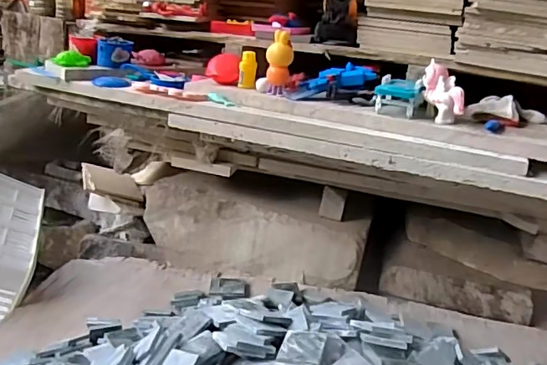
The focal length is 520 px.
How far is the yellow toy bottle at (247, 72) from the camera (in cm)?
85.5
